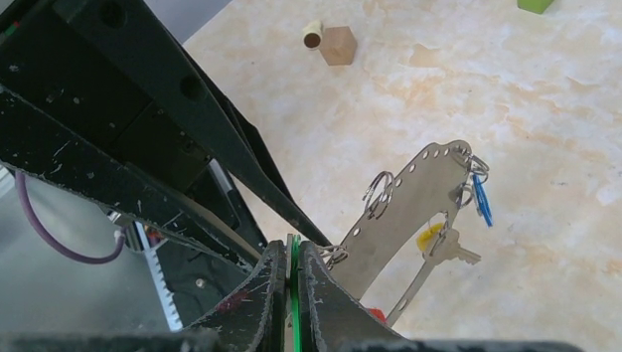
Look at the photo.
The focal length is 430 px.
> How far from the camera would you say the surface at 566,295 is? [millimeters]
302 millimeters from the camera.
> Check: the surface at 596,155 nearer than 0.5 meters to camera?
yes
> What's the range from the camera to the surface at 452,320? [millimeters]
Its depth is about 326 millimeters.
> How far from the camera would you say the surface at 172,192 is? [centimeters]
I'd say 15.9 centimeters.
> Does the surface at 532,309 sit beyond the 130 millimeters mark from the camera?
yes
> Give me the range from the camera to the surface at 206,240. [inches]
The surface at 206,240 sits about 6.4 inches away.
